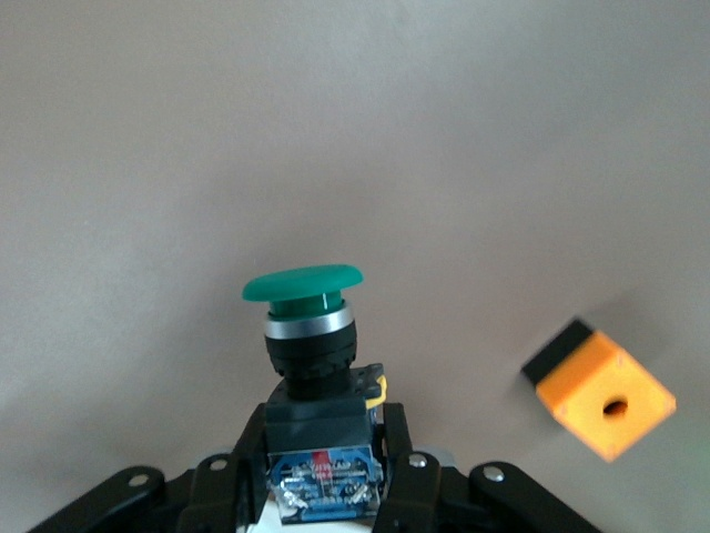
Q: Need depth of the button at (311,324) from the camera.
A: 13.4 cm
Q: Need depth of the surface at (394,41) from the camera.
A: 29.9 cm
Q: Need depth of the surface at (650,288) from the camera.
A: 38.1 cm
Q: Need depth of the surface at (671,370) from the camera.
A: 41.4 cm
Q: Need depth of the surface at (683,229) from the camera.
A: 36.4 cm
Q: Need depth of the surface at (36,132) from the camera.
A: 30.2 cm
